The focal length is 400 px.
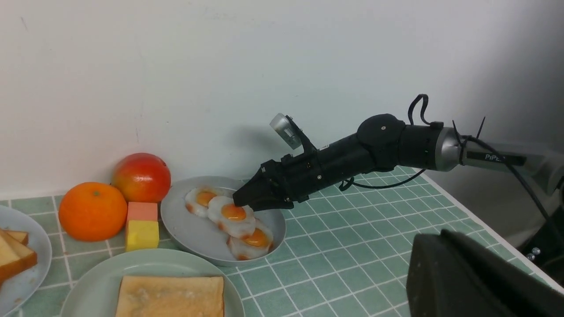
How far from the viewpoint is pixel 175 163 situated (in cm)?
62.7

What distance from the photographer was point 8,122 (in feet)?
1.520

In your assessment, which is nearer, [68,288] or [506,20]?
[68,288]

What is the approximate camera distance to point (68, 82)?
471mm

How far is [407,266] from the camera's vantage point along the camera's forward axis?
701mm

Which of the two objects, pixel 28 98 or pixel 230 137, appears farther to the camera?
pixel 230 137

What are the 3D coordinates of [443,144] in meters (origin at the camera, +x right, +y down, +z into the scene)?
(0.190, -0.023, 0.481)

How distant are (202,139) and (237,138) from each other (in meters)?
0.061

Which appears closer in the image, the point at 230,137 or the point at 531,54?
the point at 230,137

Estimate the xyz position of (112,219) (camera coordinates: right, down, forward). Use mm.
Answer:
(-215, 71, 499)

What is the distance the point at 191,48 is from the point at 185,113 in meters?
0.099

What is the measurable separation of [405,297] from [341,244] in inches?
5.21

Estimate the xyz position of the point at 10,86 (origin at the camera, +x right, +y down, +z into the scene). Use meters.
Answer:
(-0.303, -0.085, 0.441)

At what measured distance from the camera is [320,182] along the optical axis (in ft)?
1.768

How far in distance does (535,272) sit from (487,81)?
1.405ft

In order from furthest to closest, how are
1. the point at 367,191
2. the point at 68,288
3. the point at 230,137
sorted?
the point at 367,191 > the point at 230,137 > the point at 68,288

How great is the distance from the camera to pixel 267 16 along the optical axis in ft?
1.828

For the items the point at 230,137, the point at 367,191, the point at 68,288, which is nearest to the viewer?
the point at 68,288

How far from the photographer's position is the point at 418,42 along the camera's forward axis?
0.738m

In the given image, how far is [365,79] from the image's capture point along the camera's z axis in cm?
72.6

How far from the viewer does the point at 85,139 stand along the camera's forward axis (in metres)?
0.526

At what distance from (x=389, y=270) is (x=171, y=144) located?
414 mm

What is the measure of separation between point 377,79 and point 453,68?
20.7 centimetres
